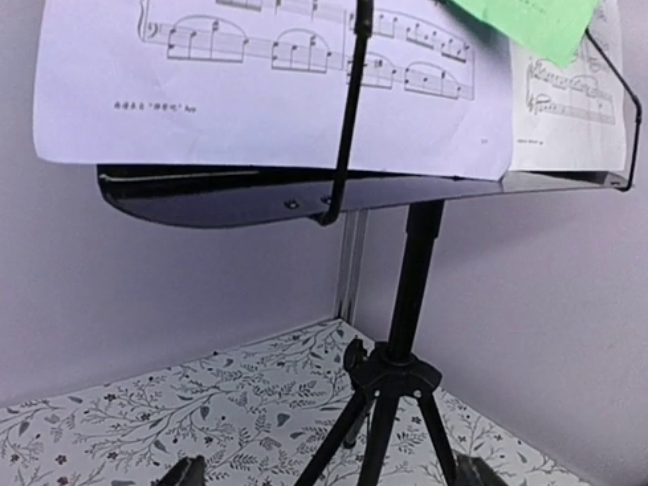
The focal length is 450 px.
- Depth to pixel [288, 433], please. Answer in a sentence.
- The estimated depth of pixel [288, 433] from the camera is 612 mm.
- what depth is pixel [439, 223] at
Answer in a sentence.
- Pixel [439, 223] has a depth from the camera of 286 mm.
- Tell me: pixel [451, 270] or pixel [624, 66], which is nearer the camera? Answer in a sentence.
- Depth-wise, of pixel [451, 270] and pixel [624, 66], the nearer is pixel [624, 66].
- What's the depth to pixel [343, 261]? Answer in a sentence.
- The distance between the lens and pixel [343, 261] is 939 mm.
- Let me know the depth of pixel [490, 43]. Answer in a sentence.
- From the look of it, pixel [490, 43] is 203 mm from the camera.
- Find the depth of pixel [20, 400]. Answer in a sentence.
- From where the picture was taken, pixel [20, 400] is about 573 mm away.
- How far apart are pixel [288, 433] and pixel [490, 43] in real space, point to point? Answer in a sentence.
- A string stretched from pixel [288, 433] to pixel [490, 43] would measure 572 mm.
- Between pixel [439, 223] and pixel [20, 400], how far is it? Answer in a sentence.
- From pixel [20, 400] to pixel [439, 223] it is 676 mm.
